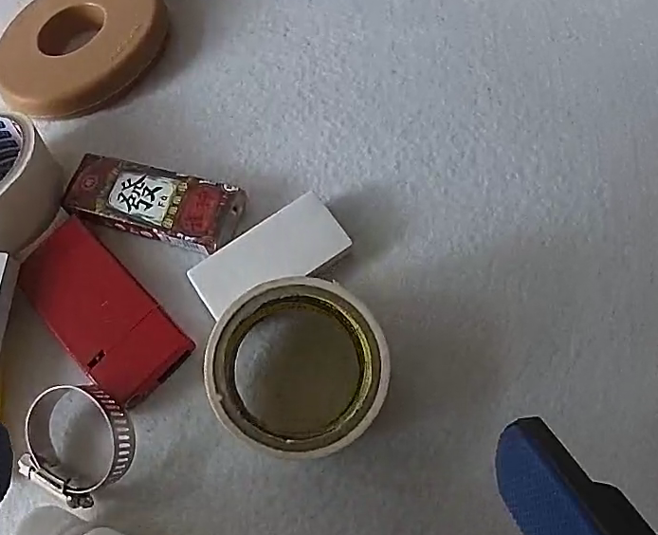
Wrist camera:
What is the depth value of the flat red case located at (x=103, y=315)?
7.0 inches.
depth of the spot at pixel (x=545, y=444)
3.9 inches.
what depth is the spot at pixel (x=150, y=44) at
8.6 inches.
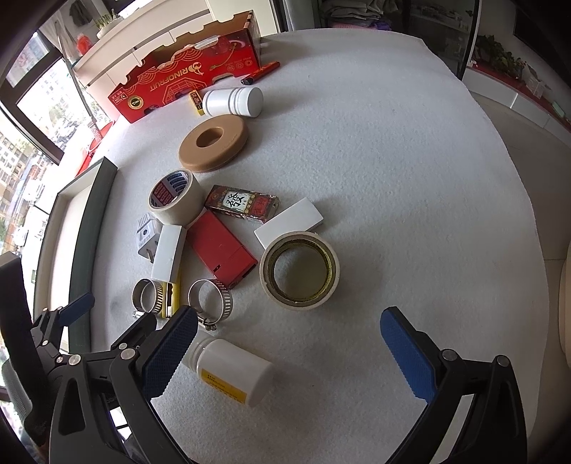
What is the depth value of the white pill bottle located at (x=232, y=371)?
4.4 inches.
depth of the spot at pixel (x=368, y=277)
6.0 inches.
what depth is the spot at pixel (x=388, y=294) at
5.7 inches.
